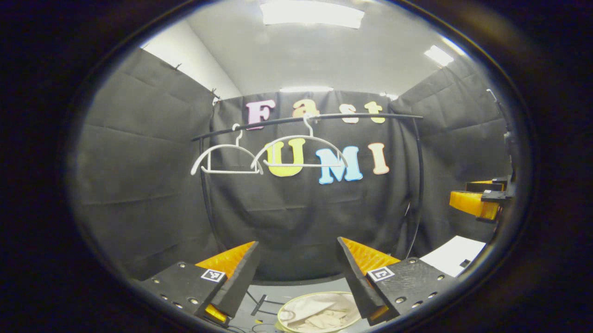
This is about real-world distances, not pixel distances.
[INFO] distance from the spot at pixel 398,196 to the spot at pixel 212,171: 1.210 m.
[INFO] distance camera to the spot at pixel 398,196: 0.948 m.
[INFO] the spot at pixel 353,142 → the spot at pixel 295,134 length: 0.470 m.
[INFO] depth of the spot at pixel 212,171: 0.365 m.
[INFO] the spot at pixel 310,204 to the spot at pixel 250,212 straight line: 0.425 m.
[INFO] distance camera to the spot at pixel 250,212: 0.962 m.
